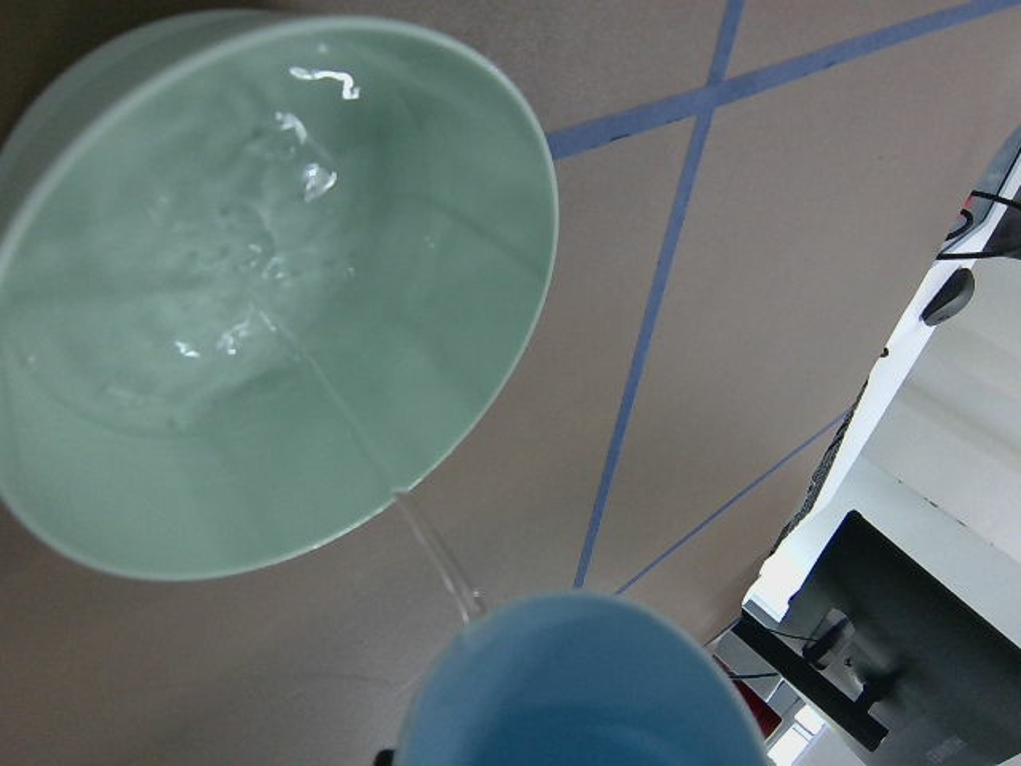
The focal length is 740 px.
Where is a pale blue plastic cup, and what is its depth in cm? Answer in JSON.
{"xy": [565, 679], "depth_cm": 16.5}
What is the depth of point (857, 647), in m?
1.004
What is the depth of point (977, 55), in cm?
41.4
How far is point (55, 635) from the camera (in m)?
0.204
